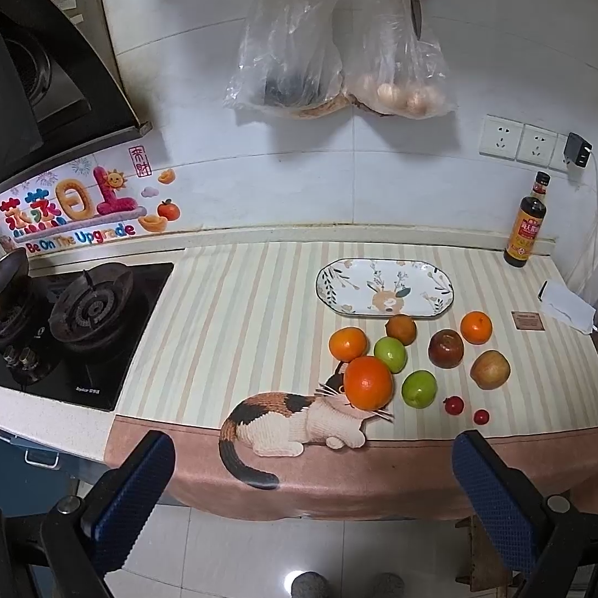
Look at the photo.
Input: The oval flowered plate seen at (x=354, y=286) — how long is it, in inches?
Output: It comes to about 11.1 inches.
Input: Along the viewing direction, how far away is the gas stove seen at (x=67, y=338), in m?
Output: The depth is 0.621 metres.
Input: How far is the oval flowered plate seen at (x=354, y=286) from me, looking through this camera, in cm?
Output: 68.7 centimetres from the camera.
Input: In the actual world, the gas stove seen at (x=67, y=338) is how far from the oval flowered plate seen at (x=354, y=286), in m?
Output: Straight line: 0.654 metres.
